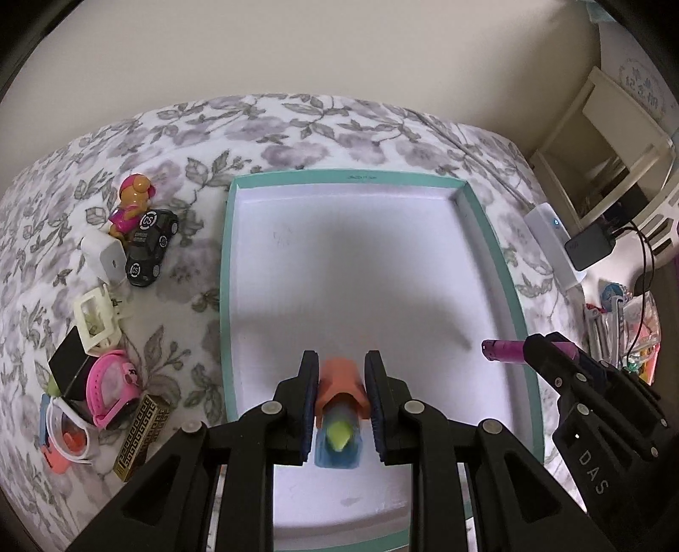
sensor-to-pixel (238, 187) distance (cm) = 20
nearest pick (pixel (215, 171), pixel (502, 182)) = pixel (215, 171)
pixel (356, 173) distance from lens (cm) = 22
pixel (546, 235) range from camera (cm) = 25
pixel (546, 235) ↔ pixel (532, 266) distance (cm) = 6
